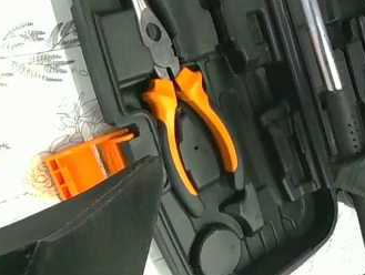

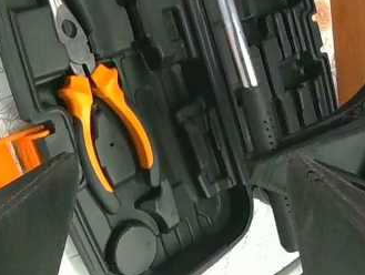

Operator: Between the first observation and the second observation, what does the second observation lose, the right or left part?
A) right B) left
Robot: B
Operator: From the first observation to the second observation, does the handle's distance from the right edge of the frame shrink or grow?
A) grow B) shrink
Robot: A
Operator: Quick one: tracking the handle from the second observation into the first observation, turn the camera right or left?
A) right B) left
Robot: A
